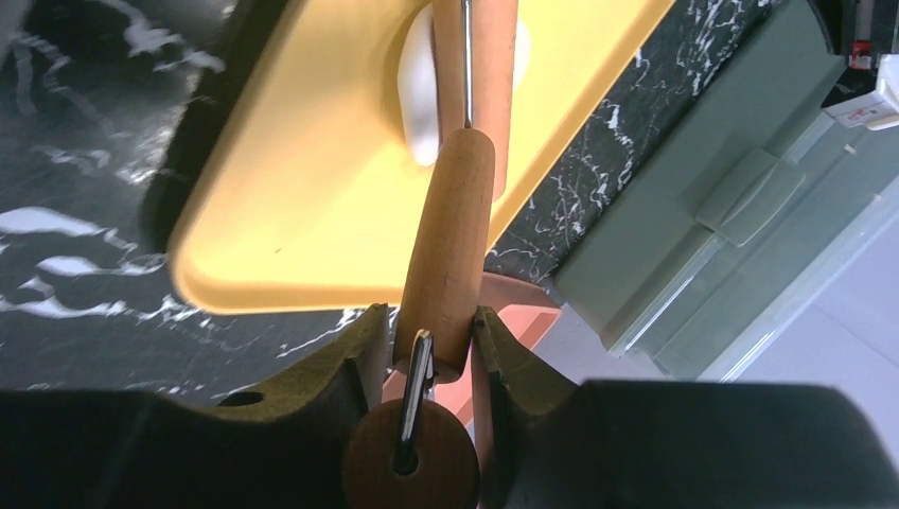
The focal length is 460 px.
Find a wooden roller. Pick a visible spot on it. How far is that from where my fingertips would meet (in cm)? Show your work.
Where the fingertips would meet: pixel (425, 313), depth: about 14.9 cm
Wooden roller: pixel (438, 306), depth: about 12.8 cm
Ahead = object depth - fingertip depth = 12.8 - 14.9 = -2.1 cm
Right of the fingertips: about 0.5 cm
Down from the fingertips: about -0.4 cm
Total distance = sqrt(ahead^2 + right^2 + down^2) = sqrt((-2.1)^2 + 0.5^2 + (-0.4)^2) = 2.2 cm
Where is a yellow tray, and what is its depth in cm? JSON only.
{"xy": [295, 235], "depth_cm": 20.7}
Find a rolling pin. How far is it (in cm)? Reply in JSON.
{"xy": [485, 57], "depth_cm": 16.4}
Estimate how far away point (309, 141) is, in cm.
17.8
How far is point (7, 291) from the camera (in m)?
0.14
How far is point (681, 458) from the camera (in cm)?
3.0
